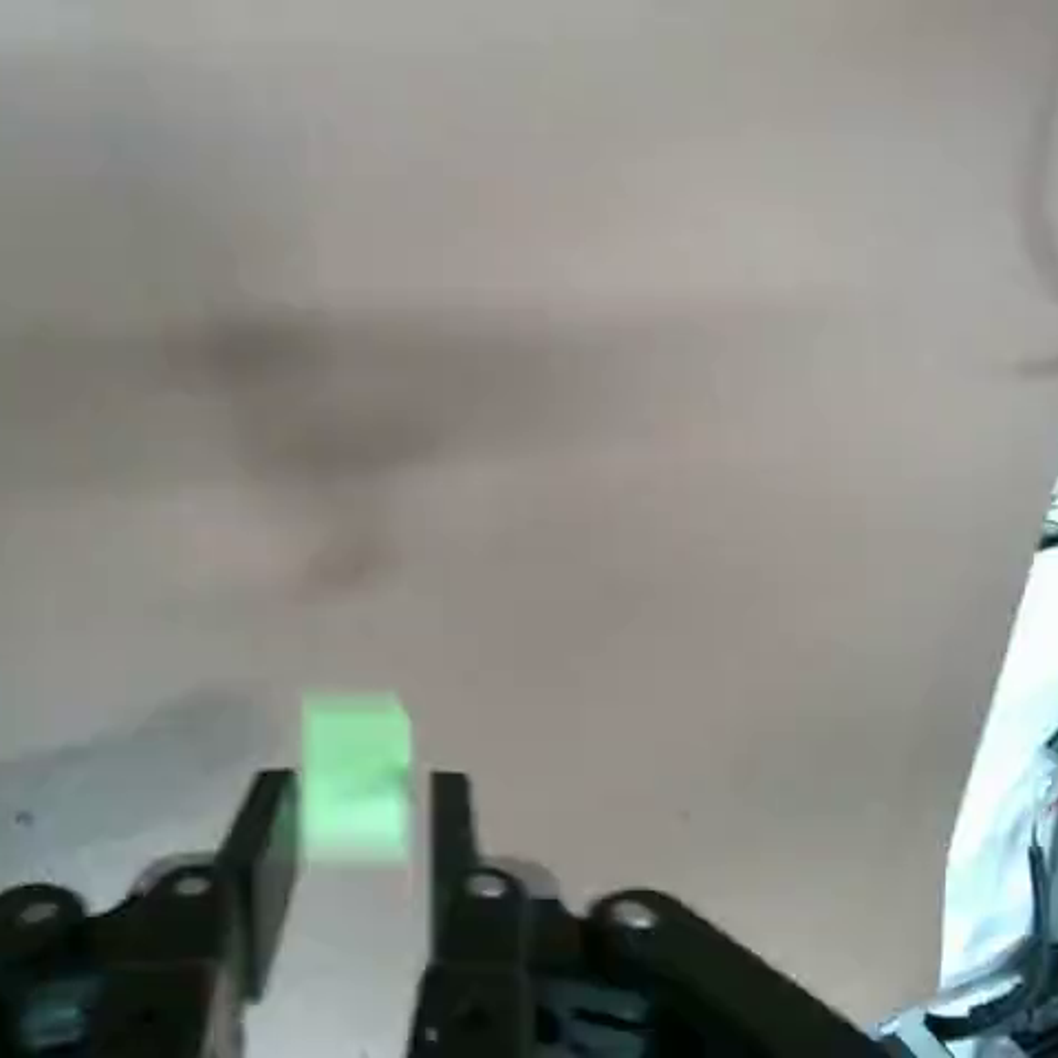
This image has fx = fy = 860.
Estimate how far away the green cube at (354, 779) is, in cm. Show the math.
Actual size ≈ 2.0 cm
Edges: (300, 779), (413, 779)
Size in pixels = 413 - 300 = 113 px
Distance from the camera = focal length · actual size / size in pixels = 860 · 2.0 / 113 = 15.2 cm
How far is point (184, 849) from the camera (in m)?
0.208
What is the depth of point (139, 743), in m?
0.192
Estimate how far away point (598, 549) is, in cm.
20.9
